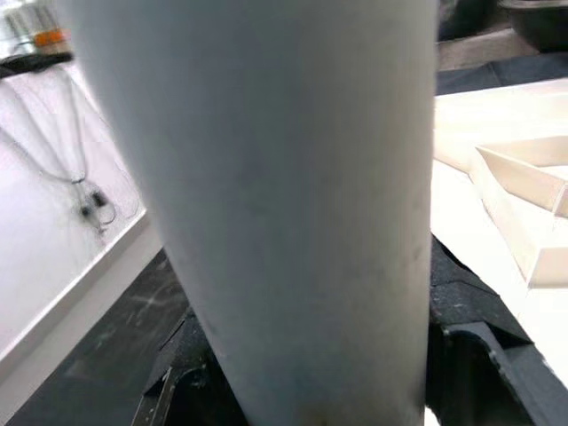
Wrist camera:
The range from the camera to the point at (260, 374) is 2.2 in.
Between the leg at (267, 177) and the point at (561, 216), the lens is nearest to the leg at (267, 177).
The Euclidean distance from the leg at (267, 177) to the point at (260, 374) measures 1.3 in.
The camera is separated from the point at (413, 403) by 2.4 in.
The distance from the camera to the point at (499, 205) exceeds that to the point at (186, 121) by 10.4 in.
The range from the camera to the point at (524, 200) is 13.6 in.
From the viewpoint of this photo, the point at (434, 350) is 2.4 in away.
